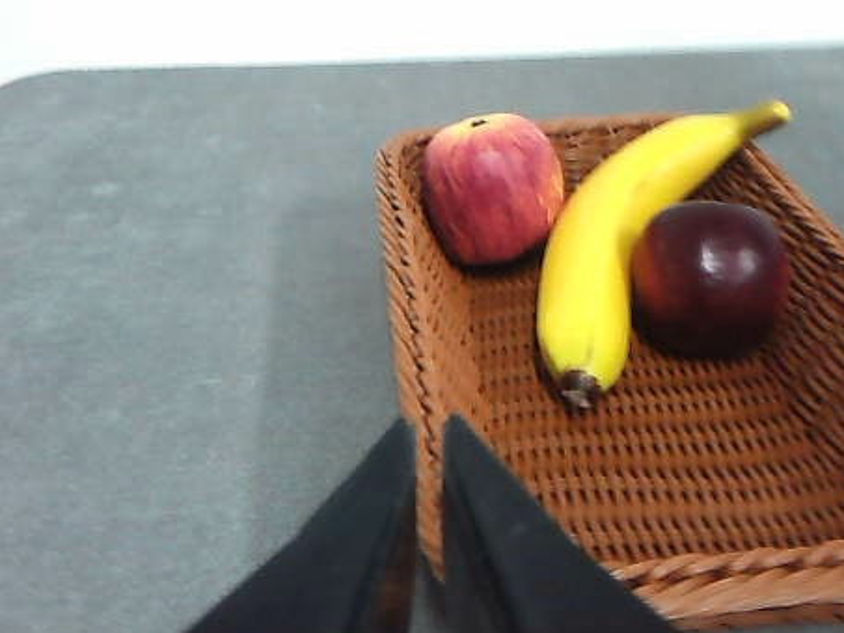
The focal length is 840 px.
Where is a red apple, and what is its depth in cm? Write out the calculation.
Position in the image: (492, 183)
Edge pixels: (478, 116), (508, 264)
Apparent span = √((508 - 478)² + (264 - 116)²) = 151 px
Real span ≈ 7.5 cm
Distance from the camera = focal length × real span / apparent span = 840 × 7.5 / 151 = 41.7 cm
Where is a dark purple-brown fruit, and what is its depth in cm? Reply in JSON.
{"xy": [708, 276], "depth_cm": 34.5}
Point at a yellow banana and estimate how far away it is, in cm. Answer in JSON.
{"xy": [612, 248], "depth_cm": 38.0}
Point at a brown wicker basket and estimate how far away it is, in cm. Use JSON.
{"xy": [751, 481], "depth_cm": 31.7}
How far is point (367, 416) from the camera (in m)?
0.361
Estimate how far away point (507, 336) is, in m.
0.394
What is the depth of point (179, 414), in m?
0.363
